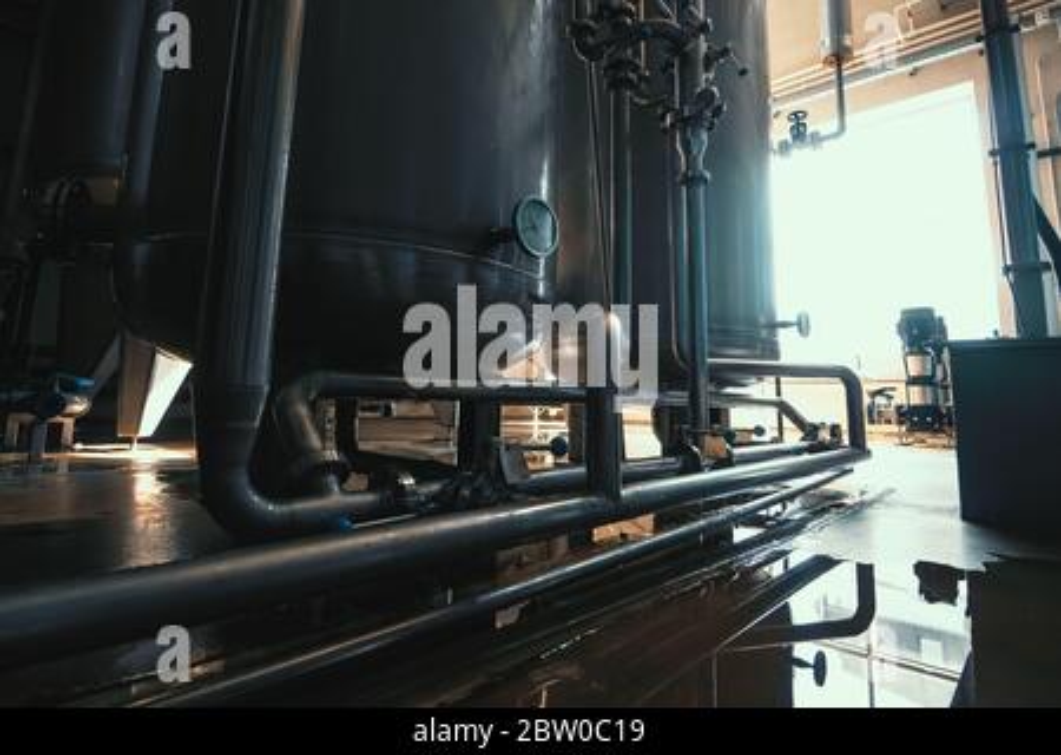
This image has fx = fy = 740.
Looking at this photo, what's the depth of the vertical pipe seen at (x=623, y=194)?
The camera is 7 feet from the vertical pipe seen at (x=623, y=194).

